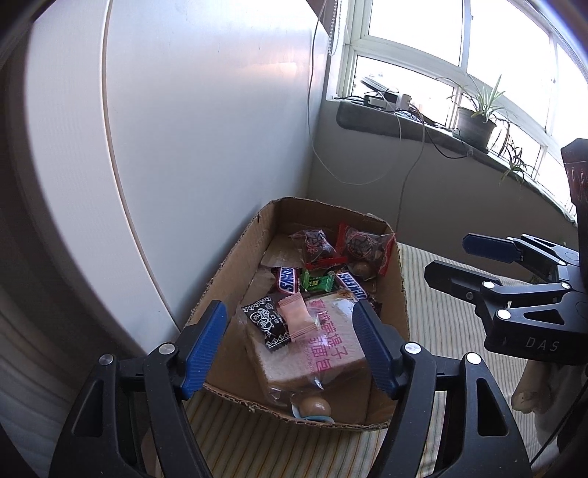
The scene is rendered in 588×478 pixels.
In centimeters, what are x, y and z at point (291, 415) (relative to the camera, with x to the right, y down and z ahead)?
(0.1, 12.4, 13.0)

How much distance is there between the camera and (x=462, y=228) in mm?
602

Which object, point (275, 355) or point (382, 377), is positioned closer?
point (382, 377)

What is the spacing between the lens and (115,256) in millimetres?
87

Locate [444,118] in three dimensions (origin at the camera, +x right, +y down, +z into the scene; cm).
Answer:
(97.3, -79.0, 100.4)

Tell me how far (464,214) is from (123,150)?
2.699 ft

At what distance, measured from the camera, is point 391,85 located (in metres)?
1.005

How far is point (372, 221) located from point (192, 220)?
0.232m

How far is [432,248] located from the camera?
2.226 ft

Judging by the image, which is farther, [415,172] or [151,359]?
[415,172]

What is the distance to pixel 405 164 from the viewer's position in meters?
0.567

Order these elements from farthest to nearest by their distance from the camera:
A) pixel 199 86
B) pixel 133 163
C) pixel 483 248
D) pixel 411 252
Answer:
pixel 411 252
pixel 483 248
pixel 199 86
pixel 133 163

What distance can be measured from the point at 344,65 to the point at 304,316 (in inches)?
53.17

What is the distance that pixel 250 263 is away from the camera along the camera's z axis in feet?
0.842

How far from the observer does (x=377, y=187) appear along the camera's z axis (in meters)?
0.636

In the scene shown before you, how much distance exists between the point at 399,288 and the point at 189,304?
203 millimetres

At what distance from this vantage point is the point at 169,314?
149 millimetres
